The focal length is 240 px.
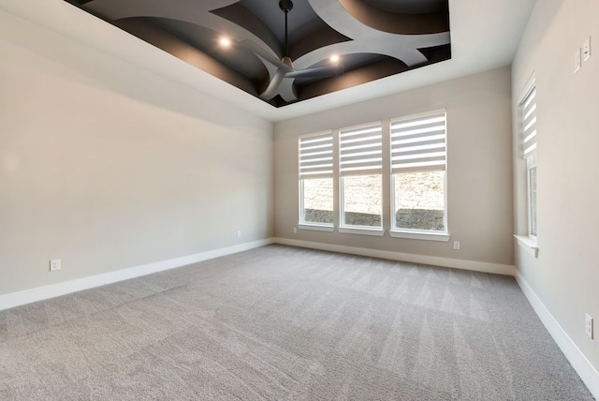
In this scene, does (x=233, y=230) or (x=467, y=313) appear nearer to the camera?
(x=467, y=313)

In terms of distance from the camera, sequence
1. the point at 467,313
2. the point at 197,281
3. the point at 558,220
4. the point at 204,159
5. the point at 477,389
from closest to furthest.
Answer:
the point at 477,389, the point at 558,220, the point at 467,313, the point at 197,281, the point at 204,159

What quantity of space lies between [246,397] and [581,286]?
2215 mm

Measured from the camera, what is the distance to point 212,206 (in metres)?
4.49

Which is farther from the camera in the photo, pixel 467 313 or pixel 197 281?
pixel 197 281

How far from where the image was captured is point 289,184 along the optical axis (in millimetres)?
5656

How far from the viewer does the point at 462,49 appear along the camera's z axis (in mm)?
3031

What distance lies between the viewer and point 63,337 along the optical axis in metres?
1.97

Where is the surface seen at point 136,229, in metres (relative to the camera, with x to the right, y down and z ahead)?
(-2.34, 0.41, 3.47)

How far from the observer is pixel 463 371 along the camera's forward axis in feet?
5.15

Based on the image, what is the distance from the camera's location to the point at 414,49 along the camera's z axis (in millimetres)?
3139

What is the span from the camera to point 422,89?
402 cm

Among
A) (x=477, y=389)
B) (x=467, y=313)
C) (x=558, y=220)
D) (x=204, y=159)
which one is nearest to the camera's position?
(x=477, y=389)

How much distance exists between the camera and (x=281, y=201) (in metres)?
5.78

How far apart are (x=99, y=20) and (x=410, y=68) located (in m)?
3.84

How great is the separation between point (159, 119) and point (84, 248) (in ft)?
6.70

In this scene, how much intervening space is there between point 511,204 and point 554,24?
2270 mm

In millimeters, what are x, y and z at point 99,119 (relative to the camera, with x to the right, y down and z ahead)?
(-2580, -1045, 3131)

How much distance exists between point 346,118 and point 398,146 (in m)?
1.19

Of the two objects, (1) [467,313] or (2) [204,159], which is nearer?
(1) [467,313]

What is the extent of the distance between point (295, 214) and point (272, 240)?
2.94 feet

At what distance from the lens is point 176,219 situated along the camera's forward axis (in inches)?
155

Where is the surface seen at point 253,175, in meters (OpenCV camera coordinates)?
(-1.01, -0.54, 5.31)
